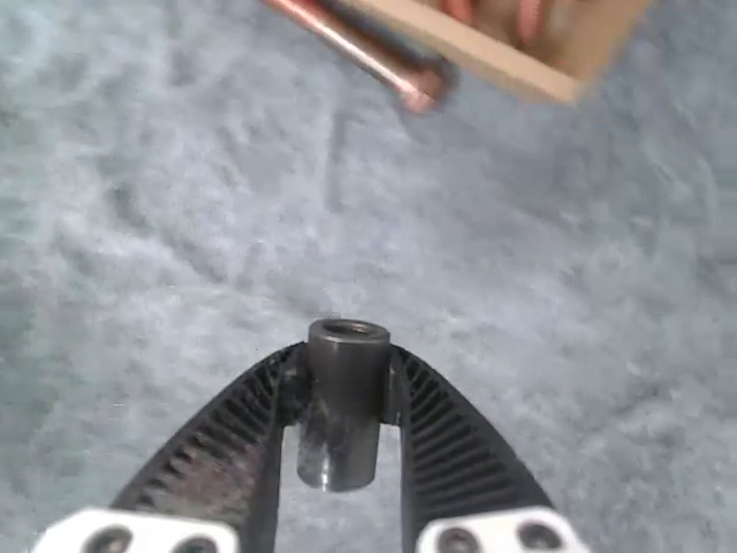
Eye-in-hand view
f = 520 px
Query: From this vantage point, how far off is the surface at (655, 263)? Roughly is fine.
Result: 20 centimeters.
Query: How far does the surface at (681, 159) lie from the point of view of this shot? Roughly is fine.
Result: 19 centimeters.
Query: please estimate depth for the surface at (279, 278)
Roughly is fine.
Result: 20 centimeters.
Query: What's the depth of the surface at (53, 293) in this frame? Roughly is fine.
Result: 21 centimeters.
